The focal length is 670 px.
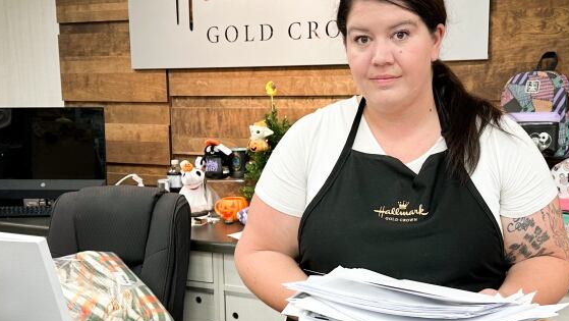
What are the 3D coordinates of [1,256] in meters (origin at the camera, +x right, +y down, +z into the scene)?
(-0.48, 0.16, 1.17)

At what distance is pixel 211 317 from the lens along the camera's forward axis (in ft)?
8.66

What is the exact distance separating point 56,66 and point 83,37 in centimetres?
28

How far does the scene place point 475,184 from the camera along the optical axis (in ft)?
4.14

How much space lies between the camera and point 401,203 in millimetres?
1281

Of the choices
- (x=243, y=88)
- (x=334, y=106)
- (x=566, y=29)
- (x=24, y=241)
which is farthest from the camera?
(x=243, y=88)

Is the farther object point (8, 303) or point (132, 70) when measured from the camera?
point (132, 70)

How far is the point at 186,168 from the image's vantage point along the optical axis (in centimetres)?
294

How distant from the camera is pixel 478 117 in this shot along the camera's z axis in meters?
1.34

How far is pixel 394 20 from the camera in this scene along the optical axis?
1.24m

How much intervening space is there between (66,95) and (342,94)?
1.70 metres

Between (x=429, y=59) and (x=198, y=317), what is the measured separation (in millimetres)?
1727

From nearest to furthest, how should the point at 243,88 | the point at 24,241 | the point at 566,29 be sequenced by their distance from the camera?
the point at 24,241
the point at 566,29
the point at 243,88

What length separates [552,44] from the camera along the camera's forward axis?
2.56 meters

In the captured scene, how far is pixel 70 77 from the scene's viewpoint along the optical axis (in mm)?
3811

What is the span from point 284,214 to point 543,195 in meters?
0.52

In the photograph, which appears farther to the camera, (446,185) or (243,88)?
(243,88)

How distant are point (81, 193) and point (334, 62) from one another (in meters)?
1.25

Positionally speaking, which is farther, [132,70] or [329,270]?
[132,70]

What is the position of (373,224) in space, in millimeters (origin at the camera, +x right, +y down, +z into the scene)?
(171, 124, 1276)

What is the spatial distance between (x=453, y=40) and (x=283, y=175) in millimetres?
1603

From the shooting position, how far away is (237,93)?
3.30 metres

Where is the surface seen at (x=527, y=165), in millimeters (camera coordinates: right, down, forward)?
(471, 10, 1262)
